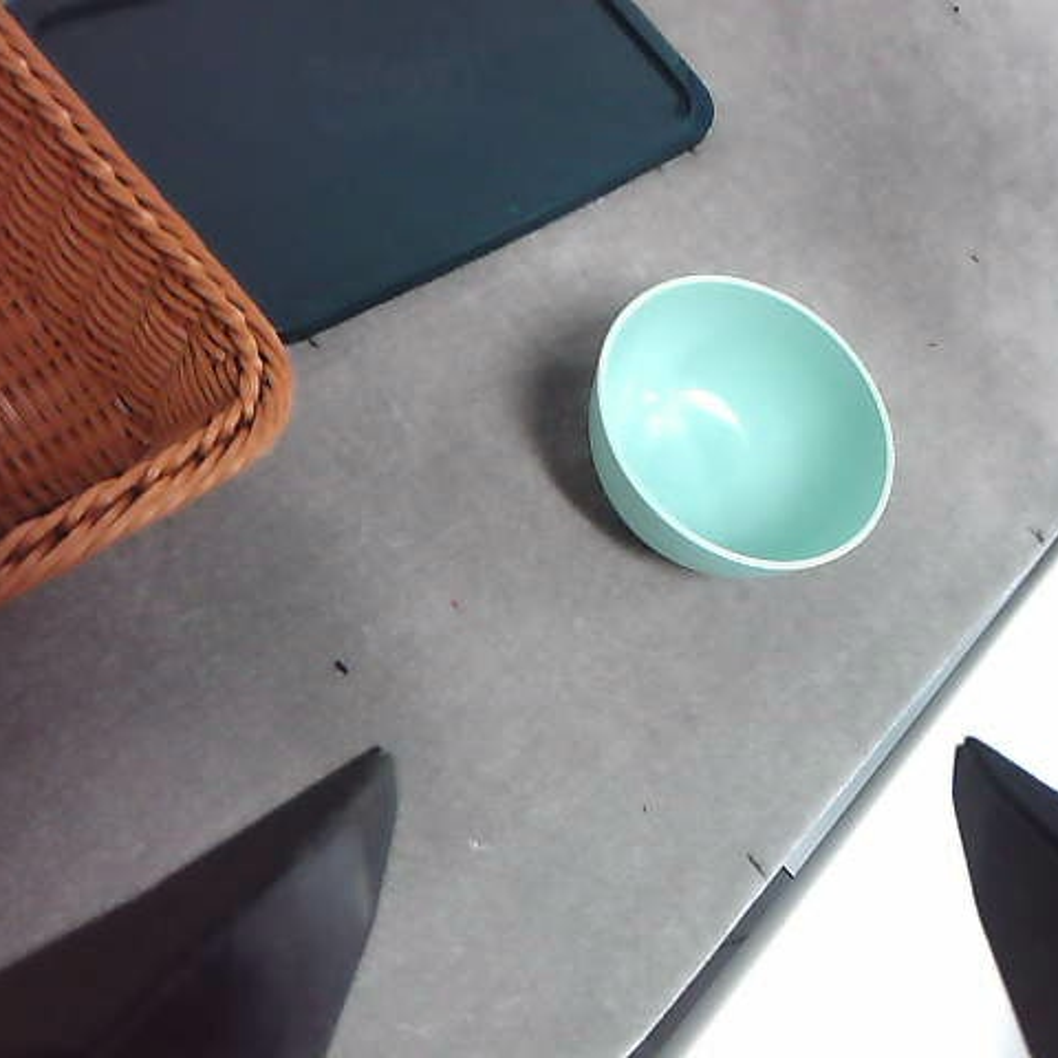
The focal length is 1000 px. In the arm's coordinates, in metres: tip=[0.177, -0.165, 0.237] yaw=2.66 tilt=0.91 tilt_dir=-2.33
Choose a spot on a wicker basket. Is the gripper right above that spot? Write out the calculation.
Wicker basket: pixel (124, 380)
Going straight down, the gripper lands at: (440, 956)
Gap right in the picture ≈ -0.121 m
Gap up in the picture ≈ 0.161 m
Picture right, in the arm's axes = (cos(yaw), sin(yaw)) = (cos(2.66), sin(2.66)) = (-0.886, 0.463)
Picture up, in the arm's axes = (-sin(yaw), cos(yaw)) = (-0.463, -0.886)
Move = gap right × picture right + gap up × picture up = -0.121 × (-0.886, 0.463) + 0.161 × (-0.463, -0.886) = (0.033, -0.199) m
Goal = tip + move = (0.177, -0.165) + (0.033, -0.199) = (0.210, -0.364) m
Distance to move = √(0.033² + (-0.199)²) = 0.202 m
Lined up (within 0.02 m)? 0.202 ≥ 0.02, so no
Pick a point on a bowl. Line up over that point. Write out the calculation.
Bowl: pixel (737, 417)
Going straight down, the gripper lands at: (440, 956)
Gap right in the picture ≈ 0.098 m
Gap up in the picture ≈ 0.214 m
Picture right, in the arm's axes = (cos(yaw), sin(yaw)) = (cos(2.66), sin(2.66)) = (-0.886, 0.463)
Picture up, in the arm's axes = (-sin(yaw), cos(yaw)) = (-0.463, -0.886)
Move = gap right × picture right + gap up × picture up = 0.098 × (-0.886, 0.463) + 0.214 × (-0.463, -0.886) = (-0.186, -0.144) m
Goal = tip + move = (0.177, -0.165) + (-0.186, -0.144) = (-0.009, -0.309) m
Distance to move = √((-0.186)² + (-0.144)²) = 0.235 m
Lined up before the move (within 0.02 m)? 0.235 ≥ 0.02, so no
